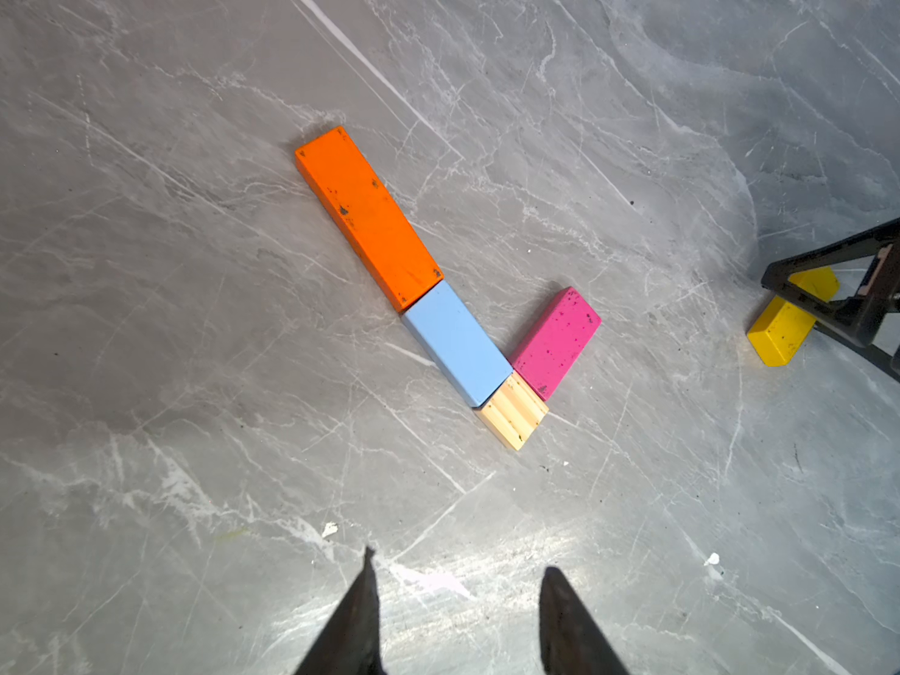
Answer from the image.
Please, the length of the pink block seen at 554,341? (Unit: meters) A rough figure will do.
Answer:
0.06 meters.
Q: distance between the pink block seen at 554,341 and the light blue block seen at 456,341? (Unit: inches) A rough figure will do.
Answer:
2 inches.
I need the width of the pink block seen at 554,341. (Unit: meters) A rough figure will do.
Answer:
0.03 meters.
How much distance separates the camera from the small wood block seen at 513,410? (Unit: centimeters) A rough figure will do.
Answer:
22 centimeters.
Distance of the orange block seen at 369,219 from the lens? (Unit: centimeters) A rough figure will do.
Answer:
21 centimeters.
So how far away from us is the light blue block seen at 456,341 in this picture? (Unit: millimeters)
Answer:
214 millimeters.
